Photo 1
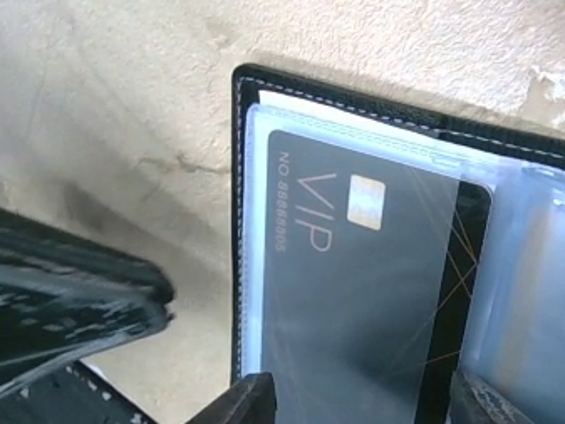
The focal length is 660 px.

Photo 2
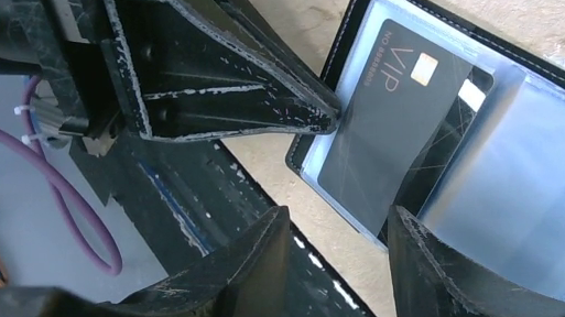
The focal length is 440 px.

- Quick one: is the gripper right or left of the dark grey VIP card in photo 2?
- Left.
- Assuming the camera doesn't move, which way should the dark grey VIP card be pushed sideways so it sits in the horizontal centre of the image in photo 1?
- Left.
